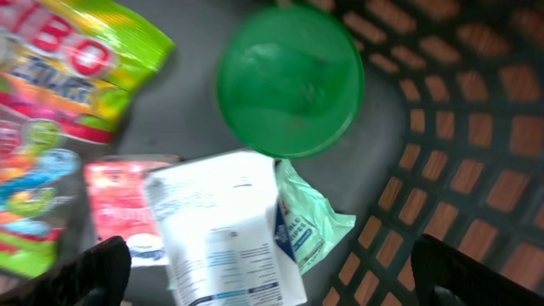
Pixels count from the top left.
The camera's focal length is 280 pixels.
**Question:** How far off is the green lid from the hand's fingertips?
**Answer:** 70 mm

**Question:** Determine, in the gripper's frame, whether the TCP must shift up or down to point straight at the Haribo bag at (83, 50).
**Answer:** up

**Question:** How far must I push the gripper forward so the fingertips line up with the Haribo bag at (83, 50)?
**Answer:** 91 mm

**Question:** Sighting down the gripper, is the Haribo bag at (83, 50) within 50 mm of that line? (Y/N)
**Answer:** N

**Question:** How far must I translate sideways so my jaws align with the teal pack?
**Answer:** 34 mm right

